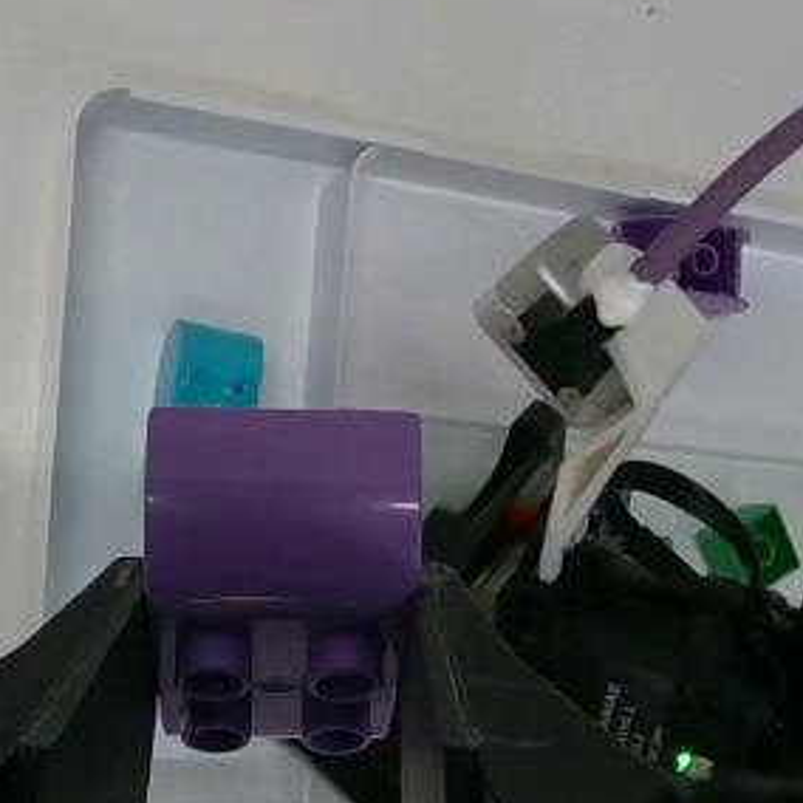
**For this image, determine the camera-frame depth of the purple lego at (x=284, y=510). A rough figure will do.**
12 centimeters

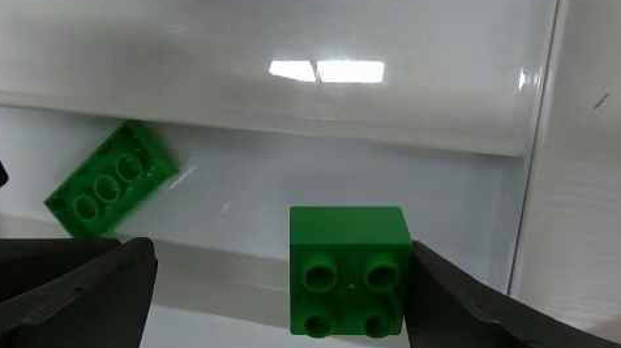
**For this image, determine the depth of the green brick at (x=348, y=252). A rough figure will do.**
13 centimeters

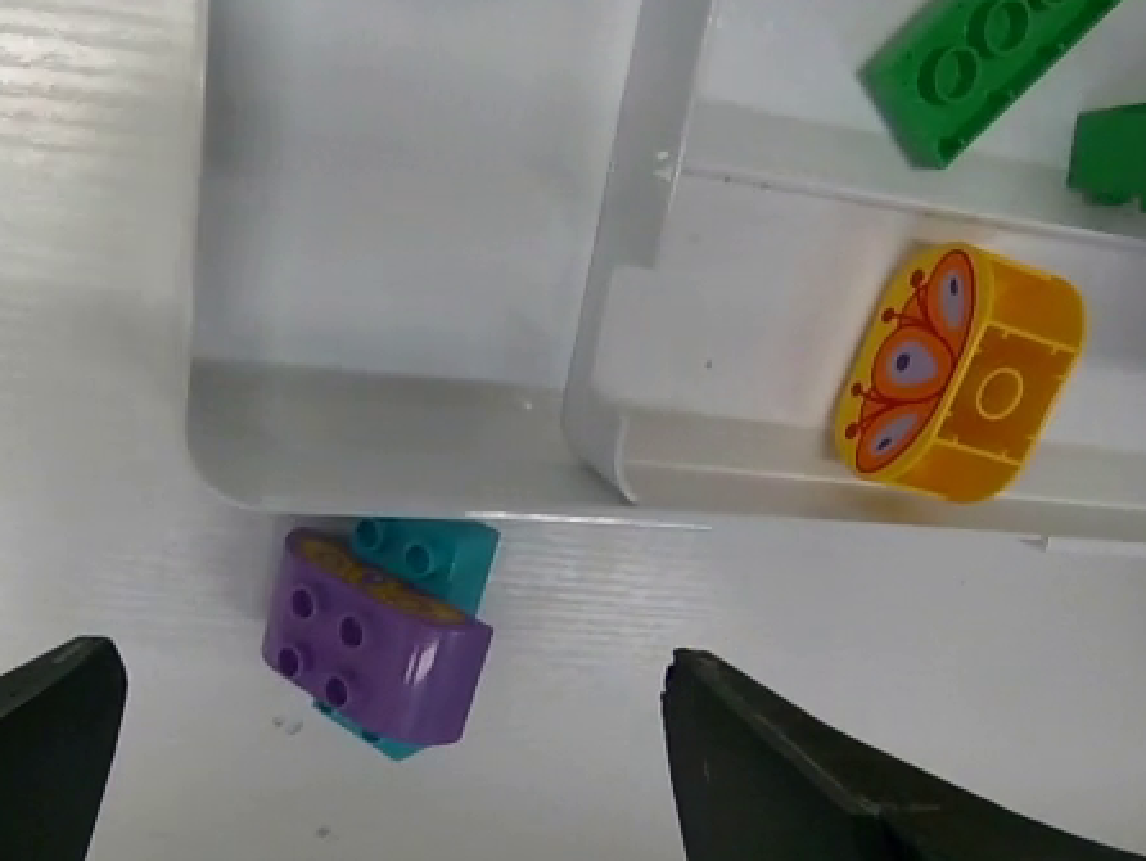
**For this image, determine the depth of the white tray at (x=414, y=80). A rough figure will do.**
23 centimeters

